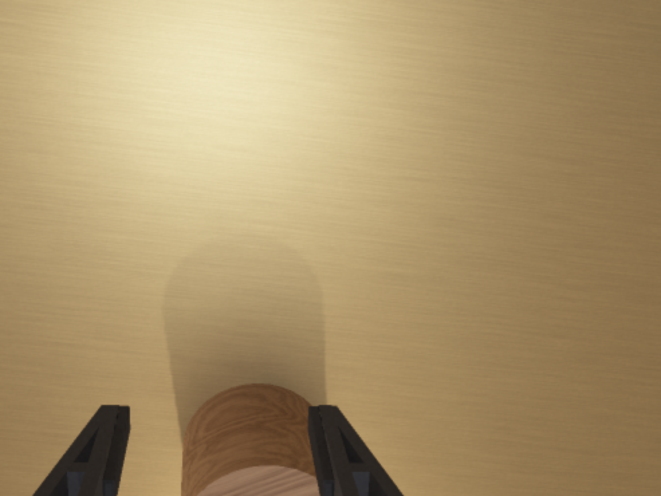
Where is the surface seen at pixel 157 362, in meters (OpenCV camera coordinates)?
(-0.050, 0.033, 0.238)

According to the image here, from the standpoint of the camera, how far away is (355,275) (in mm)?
238

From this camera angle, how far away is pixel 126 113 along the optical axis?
0.698 ft

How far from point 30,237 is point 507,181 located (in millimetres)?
132

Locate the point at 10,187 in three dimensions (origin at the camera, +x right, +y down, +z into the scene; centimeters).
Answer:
(-8.6, -1.6, 21.5)

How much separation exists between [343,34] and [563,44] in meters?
0.06

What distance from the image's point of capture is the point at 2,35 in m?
0.20

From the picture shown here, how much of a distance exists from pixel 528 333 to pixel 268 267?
0.08 m

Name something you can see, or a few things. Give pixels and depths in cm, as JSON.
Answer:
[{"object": "cylinder", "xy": [251, 473], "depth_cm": 20.6}]

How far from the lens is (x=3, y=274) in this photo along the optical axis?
0.729ft

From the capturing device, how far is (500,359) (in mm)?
253

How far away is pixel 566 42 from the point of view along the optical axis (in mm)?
224

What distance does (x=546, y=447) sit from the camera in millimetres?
266

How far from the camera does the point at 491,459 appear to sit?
10.42 inches
